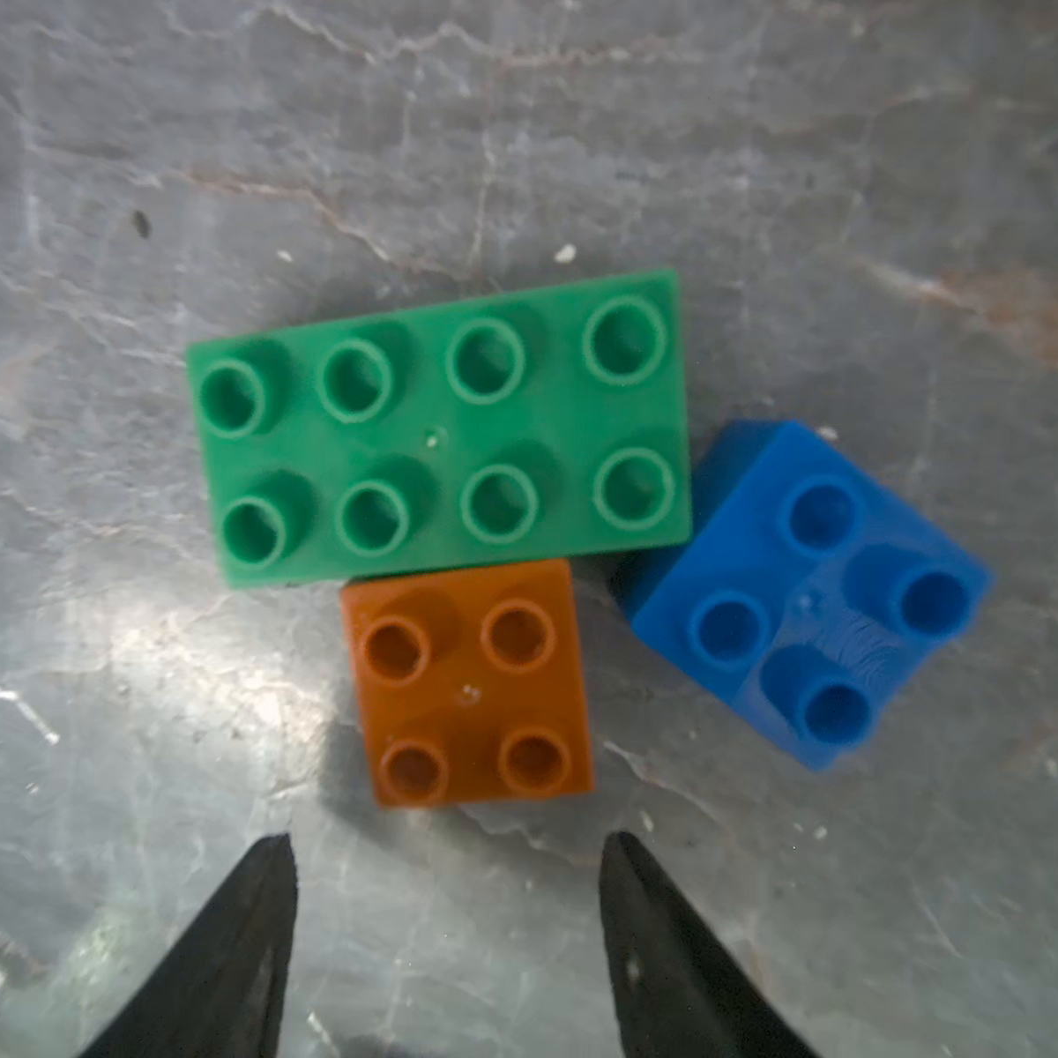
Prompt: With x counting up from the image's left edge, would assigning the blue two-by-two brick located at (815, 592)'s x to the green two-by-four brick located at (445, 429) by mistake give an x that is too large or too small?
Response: too large

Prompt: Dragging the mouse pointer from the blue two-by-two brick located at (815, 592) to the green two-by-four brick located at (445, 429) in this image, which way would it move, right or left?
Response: left

